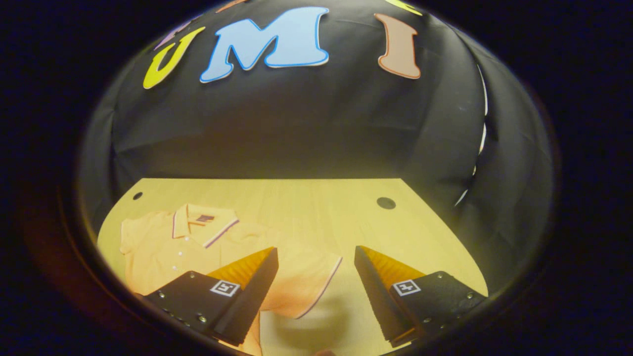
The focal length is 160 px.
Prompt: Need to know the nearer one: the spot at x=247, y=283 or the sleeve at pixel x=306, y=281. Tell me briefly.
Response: The spot at x=247, y=283.

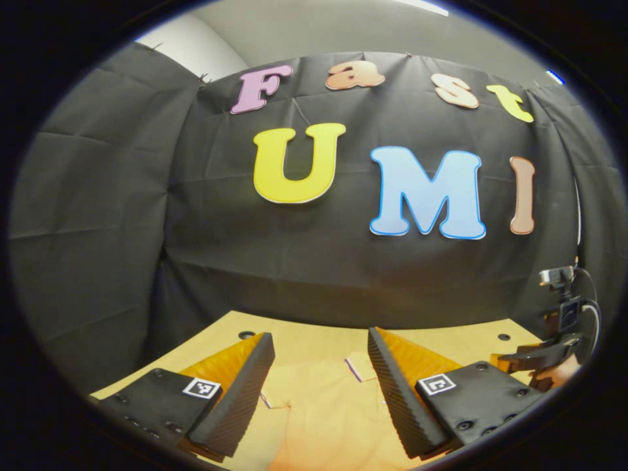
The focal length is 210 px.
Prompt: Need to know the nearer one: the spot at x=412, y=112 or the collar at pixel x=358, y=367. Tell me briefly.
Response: The collar at pixel x=358, y=367.

